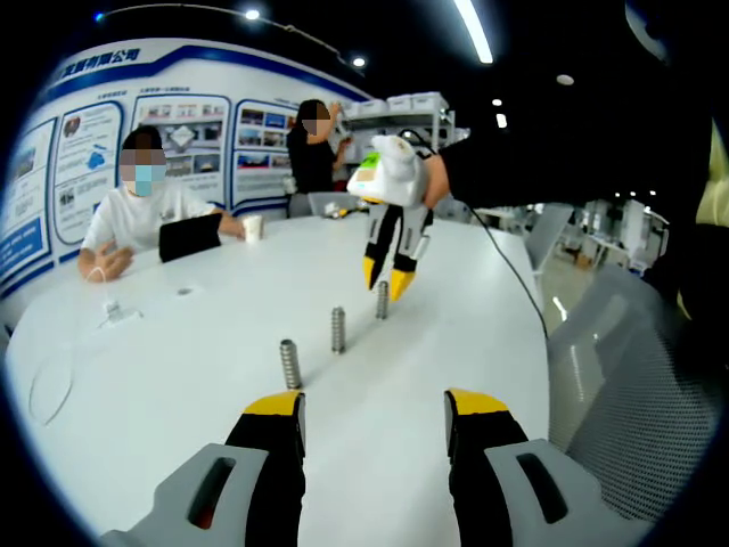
Tell me how far into the scene the spot at pixel [344, 282] sits, measured from the camera. Give it in meters. Reply in plain English. Answer: Depth: 0.478 m.
How far is the spot at pixel [296, 209] from me, looking through this camera? Give it in meters. Reply in plain English. Answer: 1.521 m from the camera.
How far away from the viewer does the spot at pixel [199, 309] sit? Give it in meters. Reply in plain English. Answer: The depth is 0.331 m.
Less than 0.87 m from the camera: is that where the spot at pixel [514, 300] is? Answer: yes
distance from camera to the spot at pixel [287, 91]? Give it in meters. Reply in plain English. Answer: I'd estimate 1.936 m.
Distance from camera: which is greater, the spot at pixel [426, 100] or the spot at pixel [236, 245]? Reply in plain English. Answer: My answer is the spot at pixel [426, 100].
